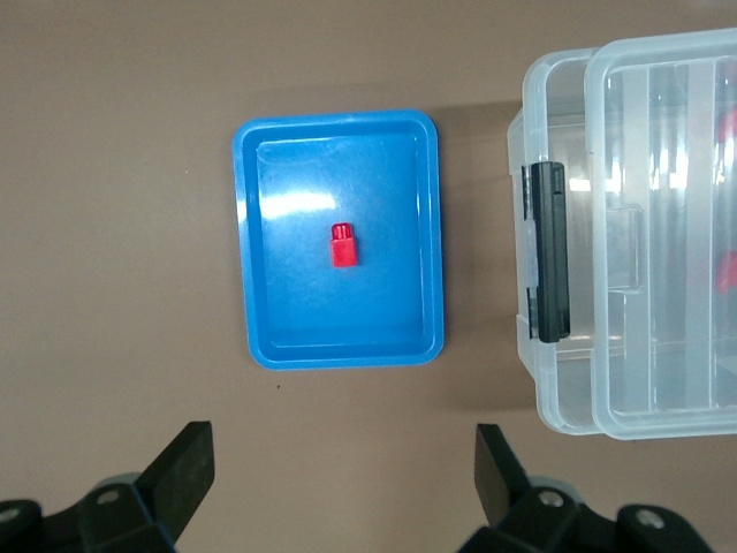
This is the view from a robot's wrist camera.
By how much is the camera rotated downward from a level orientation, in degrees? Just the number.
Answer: 83
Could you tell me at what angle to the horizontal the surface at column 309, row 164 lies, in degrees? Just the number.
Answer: 1
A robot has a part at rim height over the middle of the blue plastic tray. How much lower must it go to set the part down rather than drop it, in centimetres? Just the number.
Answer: 2.8
